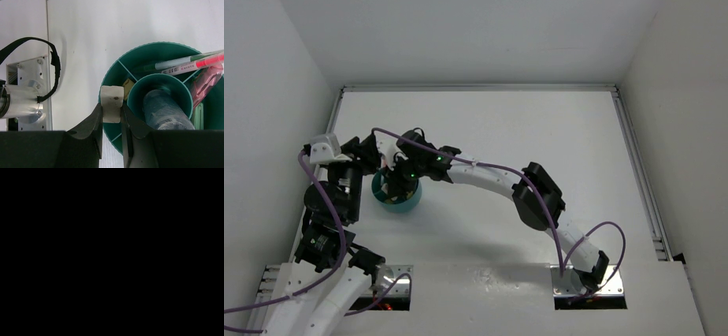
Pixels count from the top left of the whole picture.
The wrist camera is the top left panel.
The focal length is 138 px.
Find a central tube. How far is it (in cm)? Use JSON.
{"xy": [134, 91], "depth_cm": 15.8}
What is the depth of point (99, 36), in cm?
29.3
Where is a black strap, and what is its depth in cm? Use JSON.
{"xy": [55, 61], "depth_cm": 27.4}
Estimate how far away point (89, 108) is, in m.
0.281
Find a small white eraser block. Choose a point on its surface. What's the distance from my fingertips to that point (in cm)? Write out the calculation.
Where the fingertips would meet: pixel (111, 105), depth ≈ 14.9 cm
Small white eraser block: pixel (112, 103), depth ≈ 12.9 cm
Forward = object depth - fingertip depth = 12.9 - 14.9 = -2.0 cm
Right of the fingertips ≈ 0.1 cm
Down from the fingertips ≈ -0.5 cm
Distance = sqrt(forward^2 + right^2 + down^2) = sqrt((-2.0)^2 + 0.1^2 + (-0.5)^2) = 2.1 cm
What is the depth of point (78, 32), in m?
0.309
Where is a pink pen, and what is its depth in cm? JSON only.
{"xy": [199, 64], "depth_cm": 13.6}
